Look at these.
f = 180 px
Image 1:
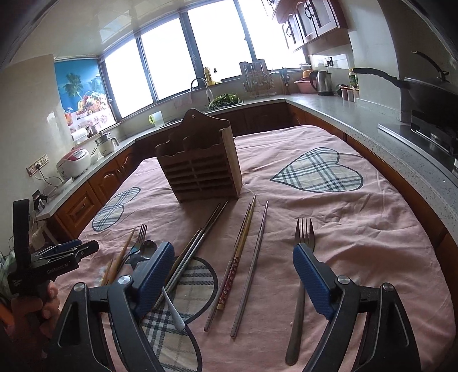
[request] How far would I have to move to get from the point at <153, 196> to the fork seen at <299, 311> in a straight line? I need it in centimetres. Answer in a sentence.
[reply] They're about 42.7 centimeters apart.
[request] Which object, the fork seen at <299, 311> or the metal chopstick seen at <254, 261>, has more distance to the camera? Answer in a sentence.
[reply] The metal chopstick sits farther back.
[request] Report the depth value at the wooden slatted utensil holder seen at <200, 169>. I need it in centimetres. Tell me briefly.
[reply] Depth: 32.6 centimeters.
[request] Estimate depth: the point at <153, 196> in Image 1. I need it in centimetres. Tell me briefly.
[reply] Somewhere near 44.3 centimeters.
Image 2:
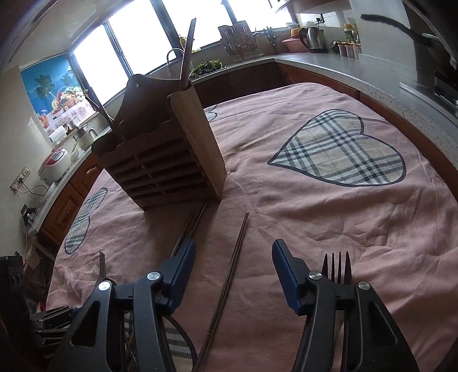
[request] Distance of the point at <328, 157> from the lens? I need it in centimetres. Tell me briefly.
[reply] Approximately 20.4 centimeters.
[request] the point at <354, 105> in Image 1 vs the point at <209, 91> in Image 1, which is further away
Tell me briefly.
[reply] The point at <209, 91> in Image 1, by depth.
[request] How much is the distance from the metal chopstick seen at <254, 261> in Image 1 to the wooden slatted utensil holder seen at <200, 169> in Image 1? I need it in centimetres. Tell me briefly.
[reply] Just about 19.4 centimeters.
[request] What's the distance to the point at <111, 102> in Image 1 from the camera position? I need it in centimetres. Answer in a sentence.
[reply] I'd say 181.1 centimeters.
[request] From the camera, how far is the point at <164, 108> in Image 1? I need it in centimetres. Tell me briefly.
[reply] 179.1 centimeters from the camera.
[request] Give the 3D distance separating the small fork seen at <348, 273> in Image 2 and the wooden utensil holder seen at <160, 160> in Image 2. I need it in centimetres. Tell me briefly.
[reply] 21.1 centimeters
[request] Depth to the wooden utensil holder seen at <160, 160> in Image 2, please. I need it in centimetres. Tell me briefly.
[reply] About 18.2 centimeters from the camera.
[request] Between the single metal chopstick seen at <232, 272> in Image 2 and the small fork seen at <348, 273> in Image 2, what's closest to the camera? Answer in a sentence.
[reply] I'd say the small fork.
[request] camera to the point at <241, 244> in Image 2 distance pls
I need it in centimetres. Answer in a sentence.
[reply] It's 16.8 centimeters away.
